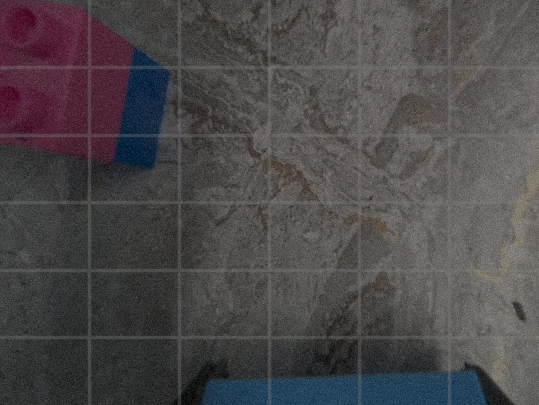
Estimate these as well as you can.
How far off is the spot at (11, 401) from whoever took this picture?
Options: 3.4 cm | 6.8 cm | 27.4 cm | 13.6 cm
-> 13.6 cm
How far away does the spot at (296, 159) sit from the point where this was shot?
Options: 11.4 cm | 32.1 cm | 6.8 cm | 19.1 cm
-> 11.4 cm
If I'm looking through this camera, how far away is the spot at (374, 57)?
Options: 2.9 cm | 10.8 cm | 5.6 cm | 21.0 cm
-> 10.8 cm
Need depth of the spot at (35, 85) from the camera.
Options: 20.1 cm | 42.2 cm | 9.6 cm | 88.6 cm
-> 9.6 cm
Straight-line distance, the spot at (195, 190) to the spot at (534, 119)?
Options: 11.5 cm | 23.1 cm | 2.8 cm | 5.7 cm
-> 11.5 cm
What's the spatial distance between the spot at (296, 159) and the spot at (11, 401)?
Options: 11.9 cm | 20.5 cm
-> 11.9 cm
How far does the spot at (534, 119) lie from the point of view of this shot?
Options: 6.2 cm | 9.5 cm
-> 9.5 cm
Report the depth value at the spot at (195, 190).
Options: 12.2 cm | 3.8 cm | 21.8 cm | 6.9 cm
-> 12.2 cm
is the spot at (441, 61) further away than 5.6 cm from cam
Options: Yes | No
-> Yes
